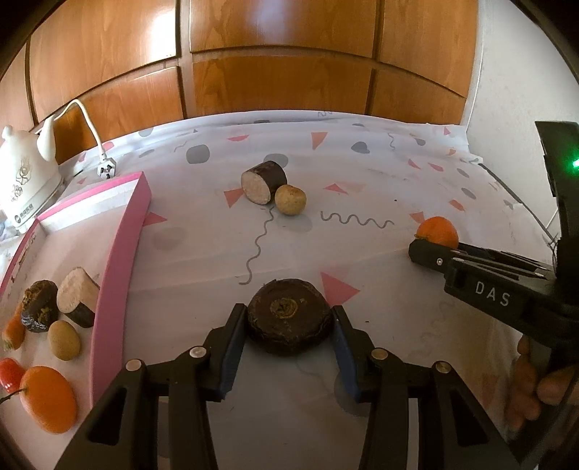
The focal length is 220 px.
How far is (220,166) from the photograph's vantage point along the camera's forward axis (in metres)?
0.241

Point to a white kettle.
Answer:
(25, 180)

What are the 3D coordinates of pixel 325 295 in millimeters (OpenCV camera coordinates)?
(23, 27, 133)

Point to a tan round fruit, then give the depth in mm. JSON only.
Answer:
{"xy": [290, 200], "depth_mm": 175}

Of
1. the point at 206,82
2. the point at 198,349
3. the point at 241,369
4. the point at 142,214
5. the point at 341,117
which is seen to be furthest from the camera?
the point at 341,117

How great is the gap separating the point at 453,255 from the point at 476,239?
129 mm

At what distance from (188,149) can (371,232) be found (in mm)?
232

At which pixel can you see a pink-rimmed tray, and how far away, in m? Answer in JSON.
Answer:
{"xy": [119, 253], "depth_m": 0.114}

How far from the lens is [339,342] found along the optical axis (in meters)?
0.093

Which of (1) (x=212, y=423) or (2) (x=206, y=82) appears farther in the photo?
(2) (x=206, y=82)

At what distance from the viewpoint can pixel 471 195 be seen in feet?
0.833

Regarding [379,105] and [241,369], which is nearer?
[241,369]

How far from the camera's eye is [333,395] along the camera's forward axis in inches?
3.55

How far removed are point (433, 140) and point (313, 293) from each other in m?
0.538

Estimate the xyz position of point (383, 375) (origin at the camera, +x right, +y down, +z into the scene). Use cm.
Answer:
(3.3, 4.2, 6.2)

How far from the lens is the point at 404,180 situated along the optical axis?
252 millimetres

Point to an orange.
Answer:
(49, 397)

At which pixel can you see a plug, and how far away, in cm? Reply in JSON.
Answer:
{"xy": [107, 167], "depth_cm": 22.8}

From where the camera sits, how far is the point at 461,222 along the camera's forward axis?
7.85 inches

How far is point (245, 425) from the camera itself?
78 millimetres

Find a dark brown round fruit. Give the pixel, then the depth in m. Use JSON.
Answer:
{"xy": [289, 325], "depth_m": 0.098}

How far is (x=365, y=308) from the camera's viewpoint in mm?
127

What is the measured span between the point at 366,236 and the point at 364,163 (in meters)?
0.147
